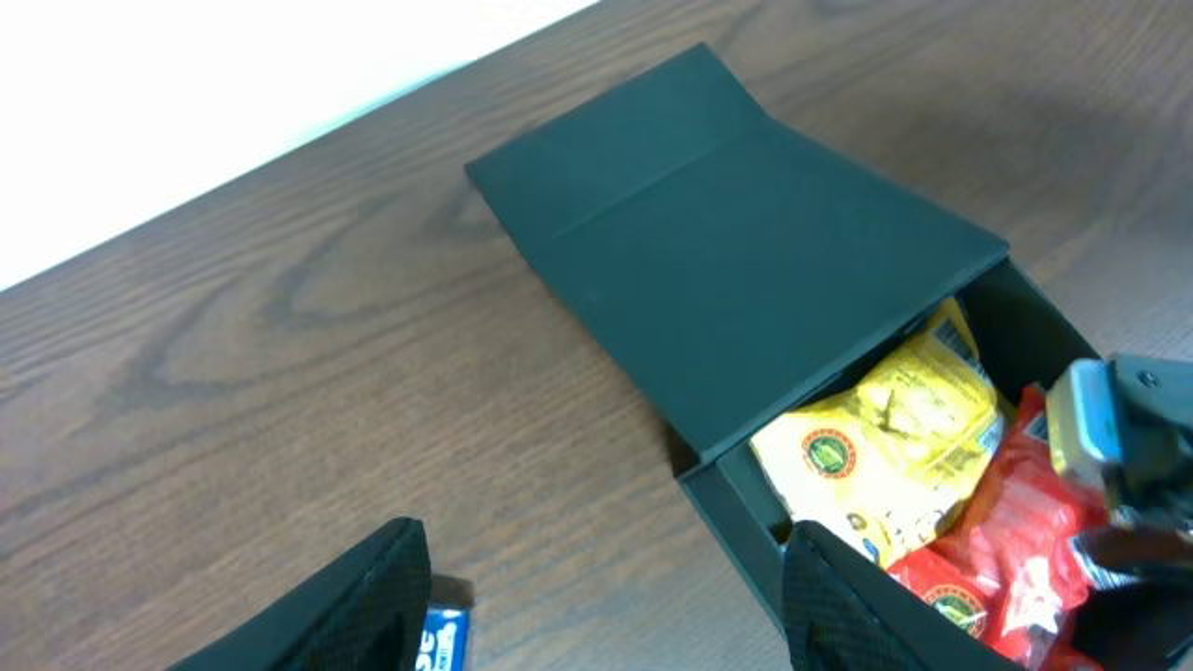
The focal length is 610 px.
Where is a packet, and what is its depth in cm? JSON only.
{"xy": [871, 455], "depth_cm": 30.6}
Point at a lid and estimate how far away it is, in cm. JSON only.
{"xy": [739, 258], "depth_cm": 34.3}
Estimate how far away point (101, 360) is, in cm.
35.1
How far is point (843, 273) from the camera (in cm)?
32.1
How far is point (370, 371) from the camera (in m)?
0.36
